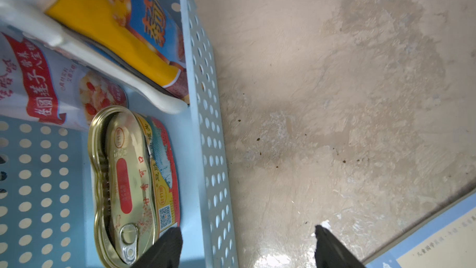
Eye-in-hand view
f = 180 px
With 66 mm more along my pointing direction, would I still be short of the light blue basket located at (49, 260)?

no

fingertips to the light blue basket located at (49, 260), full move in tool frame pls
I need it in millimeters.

left 212 mm, then down 103 mm, then forward 49 mm

